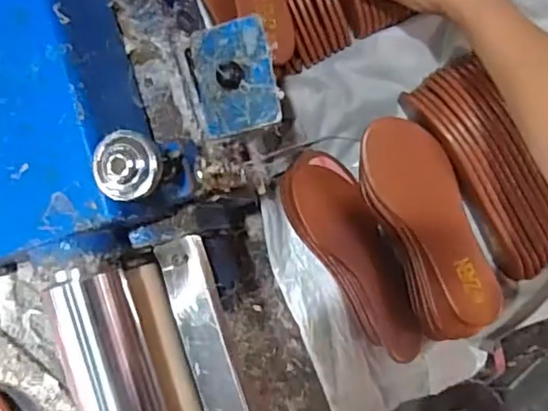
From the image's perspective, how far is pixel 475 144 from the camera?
57.6 cm

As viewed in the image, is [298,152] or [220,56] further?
[298,152]

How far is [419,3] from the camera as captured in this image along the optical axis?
1.771 feet

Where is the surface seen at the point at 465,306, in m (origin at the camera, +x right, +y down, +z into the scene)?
(0.193, 0.101, 0.588)

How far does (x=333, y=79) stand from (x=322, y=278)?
0.226m

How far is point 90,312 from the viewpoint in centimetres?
38.3

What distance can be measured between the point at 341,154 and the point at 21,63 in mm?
384

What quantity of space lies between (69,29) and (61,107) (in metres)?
0.052

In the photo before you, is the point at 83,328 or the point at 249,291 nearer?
the point at 83,328

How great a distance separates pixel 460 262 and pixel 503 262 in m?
0.069

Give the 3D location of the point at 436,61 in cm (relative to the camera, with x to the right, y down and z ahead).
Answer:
(18.1, -16.1, 65.3)

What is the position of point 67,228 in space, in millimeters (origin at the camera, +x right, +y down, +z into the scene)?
(-129, 14, 367)

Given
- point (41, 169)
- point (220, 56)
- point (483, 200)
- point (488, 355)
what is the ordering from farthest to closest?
point (488, 355)
point (483, 200)
point (220, 56)
point (41, 169)

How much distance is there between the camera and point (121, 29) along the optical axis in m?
0.452

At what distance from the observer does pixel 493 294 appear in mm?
591

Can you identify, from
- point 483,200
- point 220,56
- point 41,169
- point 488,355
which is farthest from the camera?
point 488,355

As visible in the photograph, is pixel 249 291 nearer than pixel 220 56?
No

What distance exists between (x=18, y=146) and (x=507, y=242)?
0.464m

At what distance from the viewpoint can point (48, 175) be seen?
0.369 metres

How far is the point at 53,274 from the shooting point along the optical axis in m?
0.381

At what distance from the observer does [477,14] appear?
0.468 meters

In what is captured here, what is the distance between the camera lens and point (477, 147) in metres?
0.575

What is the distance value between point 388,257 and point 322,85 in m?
0.200
